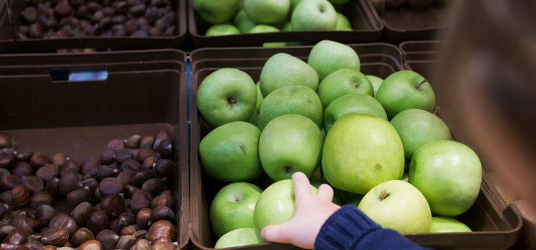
breadth of the pale yellow-green apple @ (x=361, y=153) (cm) = 8.5
camera depth of the pale yellow-green apple @ (x=361, y=153) (cm) = 52.4
